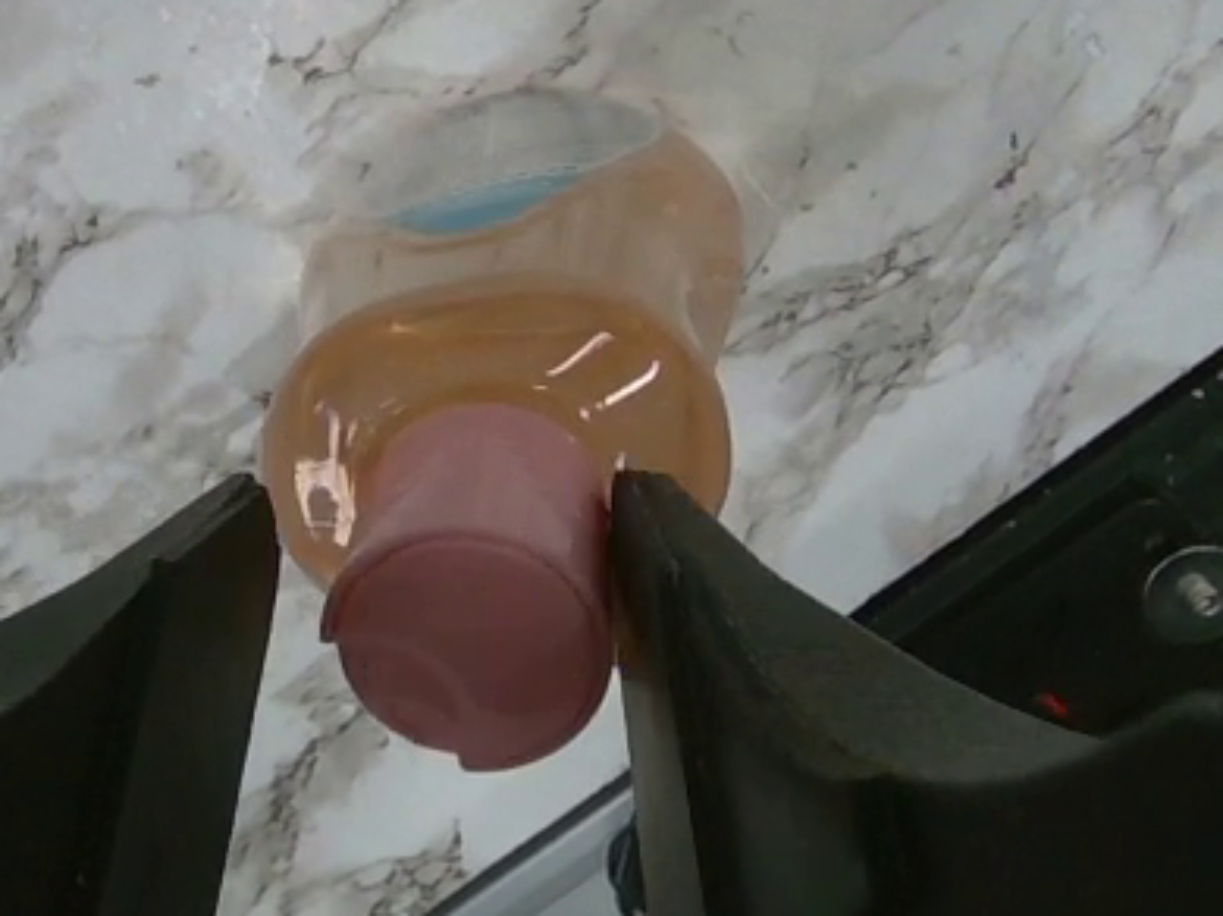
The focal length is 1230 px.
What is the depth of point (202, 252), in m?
0.326
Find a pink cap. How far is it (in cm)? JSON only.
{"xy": [465, 613], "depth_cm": 12.4}
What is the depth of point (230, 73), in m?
0.310
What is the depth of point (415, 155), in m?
0.313
